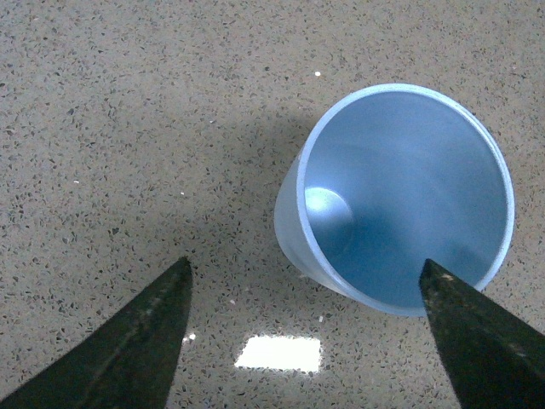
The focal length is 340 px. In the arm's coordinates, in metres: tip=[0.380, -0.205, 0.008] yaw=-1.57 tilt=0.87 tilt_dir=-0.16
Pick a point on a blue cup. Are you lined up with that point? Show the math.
Blue cup: at (400, 196)
Where the gripper would land if lowered vertically: (306, 271)
Offset right in the picture ≈ 0.063 m
Offset up in the picture ≈ 0.045 m
Picture right, in the arm's axes = (cos(yaw), sin(yaw)) = (cos(-1.57), sin(-1.57)) = (0.001, -1.000)
Picture up, in the arm's axes = (-sin(yaw), cos(yaw)) = (1.000, 0.001)
Move = offset right · picture right + offset up · picture up = 0.063 · (0.001, -1.000) + 0.045 · (1.000, 0.001) = (0.045, -0.063) m
New position = tip + move = (0.380, -0.205) + (0.045, -0.063) = (0.425, -0.268) m
Length of the move = √(0.045² + (-0.063)²) = 0.077 m
Lined up (within 0.02 m)? 0.077 ≥ 0.02, so no
